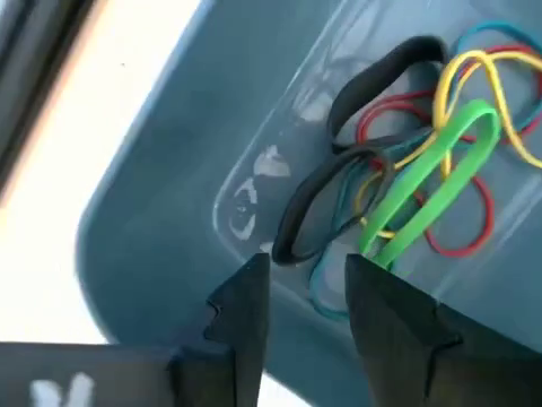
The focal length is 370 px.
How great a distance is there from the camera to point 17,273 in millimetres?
181

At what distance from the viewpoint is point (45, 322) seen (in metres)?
0.183

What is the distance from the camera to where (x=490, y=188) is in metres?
0.155

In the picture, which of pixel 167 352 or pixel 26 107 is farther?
pixel 26 107

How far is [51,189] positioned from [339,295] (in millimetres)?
146

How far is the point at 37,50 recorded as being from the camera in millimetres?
160

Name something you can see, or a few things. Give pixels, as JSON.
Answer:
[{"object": "green band", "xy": [429, 185]}]

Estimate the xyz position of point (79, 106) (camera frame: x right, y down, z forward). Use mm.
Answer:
(-89, -45, 167)

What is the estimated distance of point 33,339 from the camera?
0.604ft

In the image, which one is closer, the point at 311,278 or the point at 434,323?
the point at 434,323

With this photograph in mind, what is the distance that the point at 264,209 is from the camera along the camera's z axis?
16.2 centimetres

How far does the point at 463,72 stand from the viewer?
0.486 feet

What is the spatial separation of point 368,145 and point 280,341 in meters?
0.083

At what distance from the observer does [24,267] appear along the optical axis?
0.180 meters

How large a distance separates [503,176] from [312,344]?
0.106m

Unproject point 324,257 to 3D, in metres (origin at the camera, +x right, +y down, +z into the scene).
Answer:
(0.024, 0.024, 0.165)

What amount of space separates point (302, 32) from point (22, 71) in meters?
0.128
